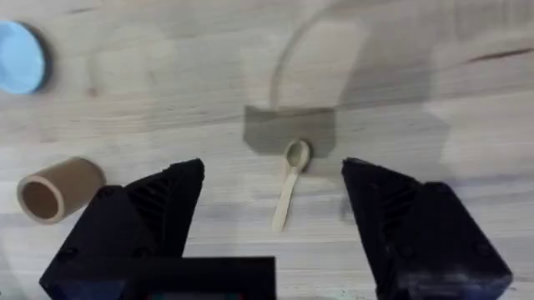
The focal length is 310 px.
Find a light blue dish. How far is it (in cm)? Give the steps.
Pixel: (17, 57)
Edges: (22, 25), (22, 92)
Size in the image = 92 - 25 = 67 px
True size ~ 7.4 cm
Distance from the camera = focal length * true size / size in the image = 310 * 7.4 / 67 = 34.2 cm
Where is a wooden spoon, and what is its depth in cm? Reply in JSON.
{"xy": [290, 183], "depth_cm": 32.6}
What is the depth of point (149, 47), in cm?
31.6
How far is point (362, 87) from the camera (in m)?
0.29
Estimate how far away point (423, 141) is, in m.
0.29
